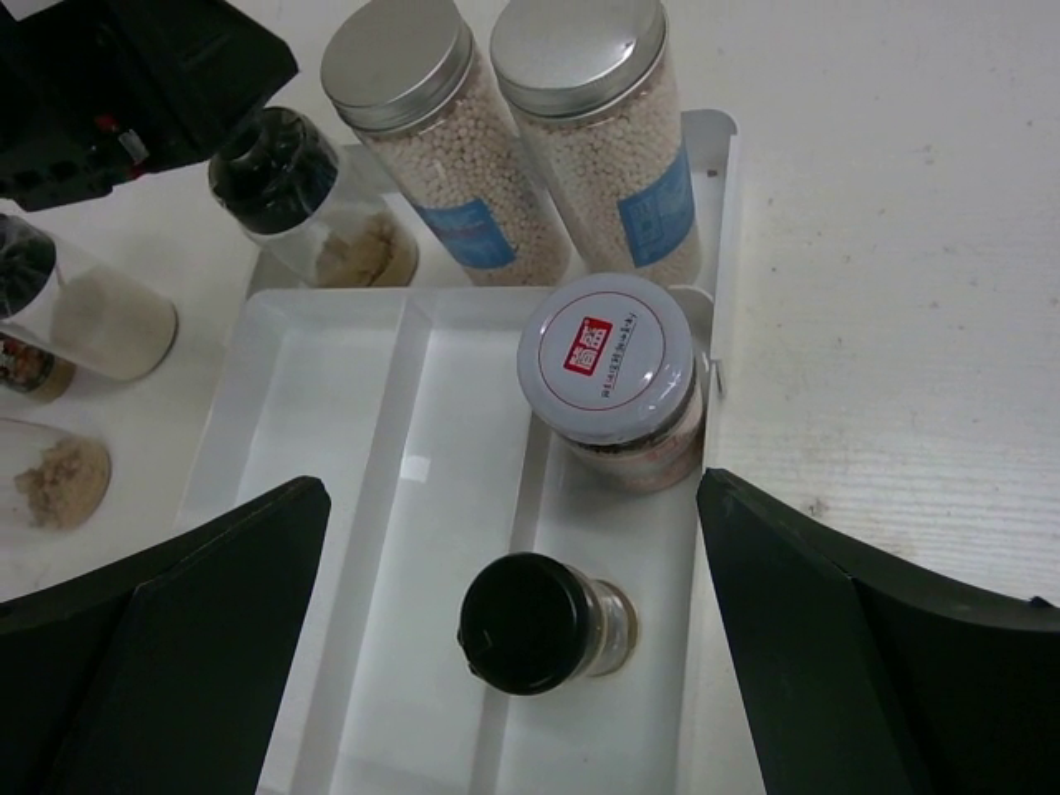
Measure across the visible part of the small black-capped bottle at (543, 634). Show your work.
Actual size ≈ 3.9 cm
Endpoints: (517, 695), (573, 569)
Apparent size = √((573 - 517)² + (695 - 569)²) = 138 px
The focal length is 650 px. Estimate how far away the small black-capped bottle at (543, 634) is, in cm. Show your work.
Depth = focal length · actual size / apparent size = 650 · 3.9 / 138 = 18.4 cm
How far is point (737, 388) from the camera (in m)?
0.308
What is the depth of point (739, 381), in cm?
30.9
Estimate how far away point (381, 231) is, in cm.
35.7
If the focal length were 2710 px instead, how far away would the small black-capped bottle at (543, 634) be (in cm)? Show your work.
Depth = focal length · actual size / apparent size = 2710 · 3.9 / 138 = 76.6 cm
